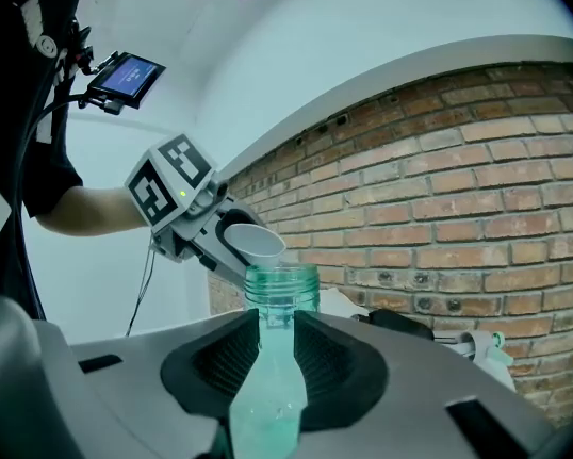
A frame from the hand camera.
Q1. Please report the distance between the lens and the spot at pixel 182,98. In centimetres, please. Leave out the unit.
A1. 125.0

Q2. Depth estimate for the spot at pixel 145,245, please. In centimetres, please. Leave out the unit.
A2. 104.8

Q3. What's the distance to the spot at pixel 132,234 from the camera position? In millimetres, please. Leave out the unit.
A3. 978

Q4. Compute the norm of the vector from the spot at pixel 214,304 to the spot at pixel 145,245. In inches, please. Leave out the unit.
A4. 29.9

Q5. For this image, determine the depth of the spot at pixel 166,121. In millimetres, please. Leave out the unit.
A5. 1165

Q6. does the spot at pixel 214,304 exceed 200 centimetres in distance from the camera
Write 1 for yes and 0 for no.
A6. 0

